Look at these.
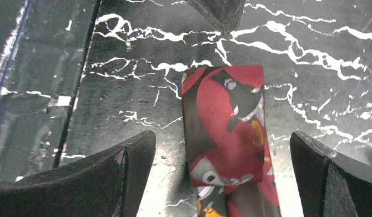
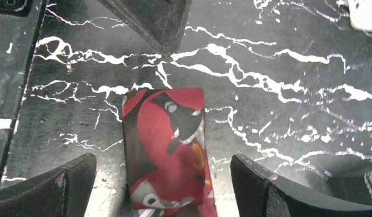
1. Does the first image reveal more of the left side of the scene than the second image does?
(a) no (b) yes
(b) yes
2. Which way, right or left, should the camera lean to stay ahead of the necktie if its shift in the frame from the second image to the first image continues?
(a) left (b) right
(b) right
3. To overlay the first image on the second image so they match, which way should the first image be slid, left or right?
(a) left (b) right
(a) left
